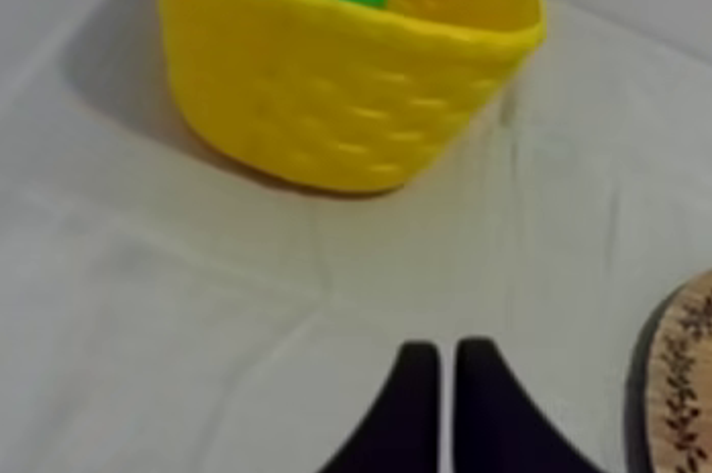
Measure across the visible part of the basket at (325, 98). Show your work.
Real span ~ 18.9 cm
Opposite edges: (160, 19), (545, 19)
Span in pixels = 545 - 160 = 385 px
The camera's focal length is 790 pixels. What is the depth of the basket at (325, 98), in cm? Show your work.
Distance from the camera = focal length * real span / span in pixels = 790 * 18.9 / 385 = 38.8 cm
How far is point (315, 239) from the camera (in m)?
0.396
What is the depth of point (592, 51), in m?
0.639
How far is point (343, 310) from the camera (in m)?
0.370
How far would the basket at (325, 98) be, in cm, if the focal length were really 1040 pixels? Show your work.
Distance from the camera = focal length * real span / span in pixels = 1040 * 18.9 / 385 = 51.1 cm
